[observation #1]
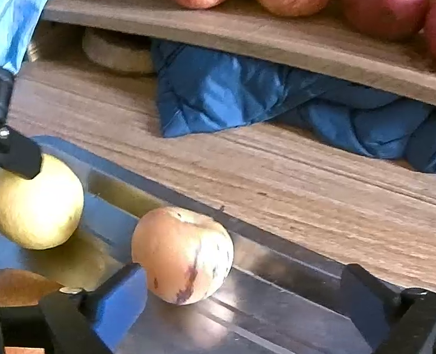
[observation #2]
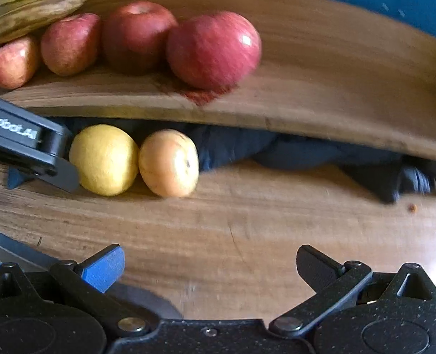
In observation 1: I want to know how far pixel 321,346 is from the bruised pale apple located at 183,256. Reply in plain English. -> 7.9 centimeters
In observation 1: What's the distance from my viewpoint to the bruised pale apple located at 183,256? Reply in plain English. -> The depth is 17.8 centimeters.
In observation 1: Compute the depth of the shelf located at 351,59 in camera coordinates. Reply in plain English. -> About 25.1 centimeters.
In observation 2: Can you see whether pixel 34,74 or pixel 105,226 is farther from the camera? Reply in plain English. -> That's pixel 34,74.
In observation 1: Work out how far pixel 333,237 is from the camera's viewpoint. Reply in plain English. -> Maybe 23.4 centimeters.
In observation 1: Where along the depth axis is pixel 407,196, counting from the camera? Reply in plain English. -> That's 25.2 centimeters.
